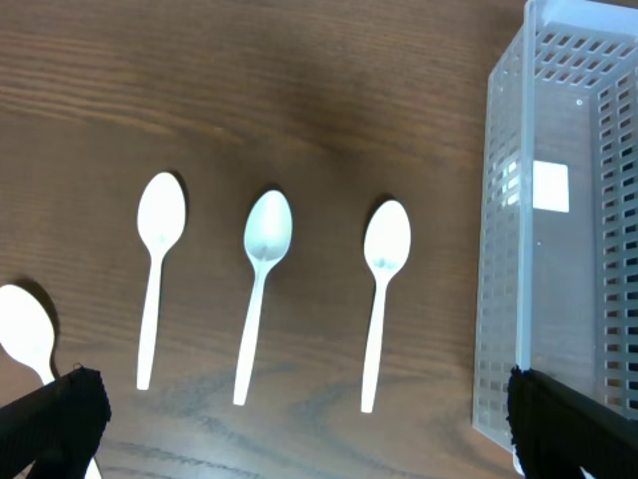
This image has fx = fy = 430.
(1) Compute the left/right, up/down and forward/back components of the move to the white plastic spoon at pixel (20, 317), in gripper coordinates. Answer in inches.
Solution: left: 8.3, down: 4.8, forward: 7.5
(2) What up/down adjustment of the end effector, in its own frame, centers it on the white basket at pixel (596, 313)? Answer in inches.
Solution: down: 5.6
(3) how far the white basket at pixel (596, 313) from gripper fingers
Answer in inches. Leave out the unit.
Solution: 14.4
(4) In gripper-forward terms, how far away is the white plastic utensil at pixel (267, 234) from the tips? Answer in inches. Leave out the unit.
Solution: 9.5
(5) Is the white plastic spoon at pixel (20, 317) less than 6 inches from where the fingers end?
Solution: Nope.
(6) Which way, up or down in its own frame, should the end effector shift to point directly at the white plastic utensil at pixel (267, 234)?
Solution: down
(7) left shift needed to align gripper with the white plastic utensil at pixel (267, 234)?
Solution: Yep.
